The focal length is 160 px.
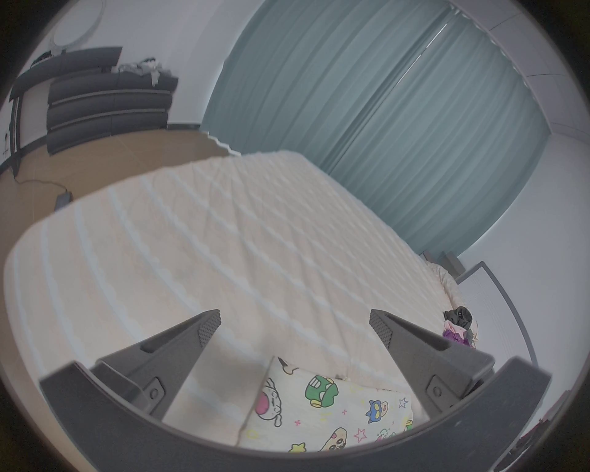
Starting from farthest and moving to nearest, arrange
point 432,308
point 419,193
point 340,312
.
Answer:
point 419,193 → point 432,308 → point 340,312

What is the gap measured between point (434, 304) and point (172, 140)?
7.733ft

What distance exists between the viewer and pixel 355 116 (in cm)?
107.5

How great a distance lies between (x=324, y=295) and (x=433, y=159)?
1529 millimetres

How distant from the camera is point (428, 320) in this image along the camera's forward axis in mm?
502

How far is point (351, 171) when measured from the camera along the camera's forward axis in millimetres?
1306

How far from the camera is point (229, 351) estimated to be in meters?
0.16

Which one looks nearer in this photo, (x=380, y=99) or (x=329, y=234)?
(x=329, y=234)

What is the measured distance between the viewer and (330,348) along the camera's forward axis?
23.7 cm

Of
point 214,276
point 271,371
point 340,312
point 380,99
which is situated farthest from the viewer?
point 380,99

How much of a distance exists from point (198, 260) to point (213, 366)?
15.3cm

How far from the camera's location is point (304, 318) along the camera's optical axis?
0.837 feet

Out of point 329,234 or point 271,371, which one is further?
point 329,234

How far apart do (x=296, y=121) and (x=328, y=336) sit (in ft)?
5.13

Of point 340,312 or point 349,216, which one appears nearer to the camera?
point 340,312

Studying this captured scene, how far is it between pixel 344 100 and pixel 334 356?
159.3 cm

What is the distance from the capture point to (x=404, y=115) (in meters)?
0.93

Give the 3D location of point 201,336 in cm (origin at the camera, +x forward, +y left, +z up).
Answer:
(7.2, 5.2, -5.6)

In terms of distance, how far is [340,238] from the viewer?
1.733 ft

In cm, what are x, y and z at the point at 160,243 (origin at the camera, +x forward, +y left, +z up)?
(20.2, 20.6, -1.1)

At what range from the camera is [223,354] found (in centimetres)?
15.8

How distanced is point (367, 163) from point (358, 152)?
0.13 m

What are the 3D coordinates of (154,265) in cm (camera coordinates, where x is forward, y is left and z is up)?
(17.7, 19.6, -4.2)
